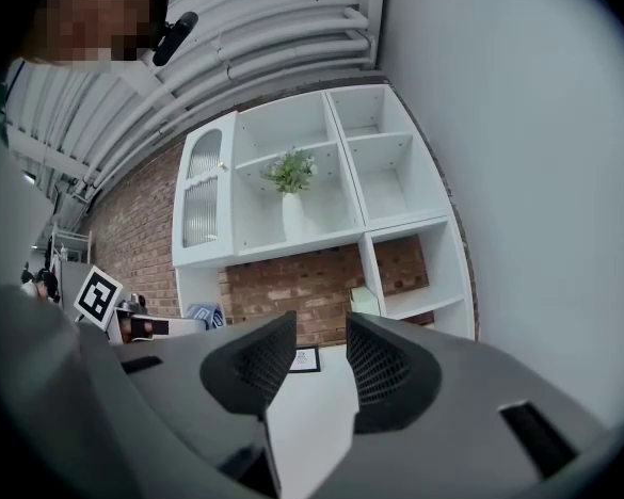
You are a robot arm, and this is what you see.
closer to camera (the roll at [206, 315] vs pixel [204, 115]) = roll at [206, 315]
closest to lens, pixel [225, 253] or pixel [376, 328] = pixel [376, 328]
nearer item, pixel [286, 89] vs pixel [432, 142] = pixel [432, 142]
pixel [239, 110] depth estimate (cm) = 100.1
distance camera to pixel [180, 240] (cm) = 52.8
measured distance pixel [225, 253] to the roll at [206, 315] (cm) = 29.6
